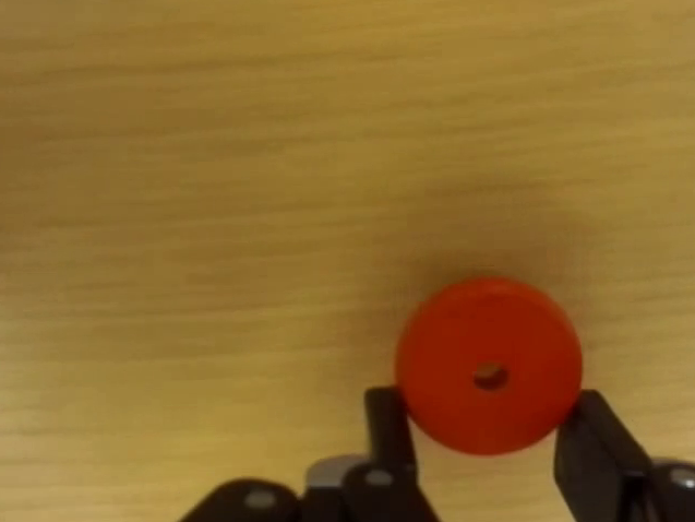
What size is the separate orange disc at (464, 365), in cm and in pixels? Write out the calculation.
Real size: about 3.6 cm
Opposite edges: (396, 365), (582, 365)
Apparent size = 582 - 396 = 186 px
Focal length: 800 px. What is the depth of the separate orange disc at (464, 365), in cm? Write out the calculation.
Distance = focal length * real size / apparent size = 800 * 3.6 / 186 = 15.5 cm
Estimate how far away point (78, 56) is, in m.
0.153
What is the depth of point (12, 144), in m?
0.159
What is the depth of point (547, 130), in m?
0.158
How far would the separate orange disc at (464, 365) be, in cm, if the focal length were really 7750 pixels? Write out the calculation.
Distance = focal length * real size / apparent size = 7750 * 3.6 / 186 = 150.0 cm
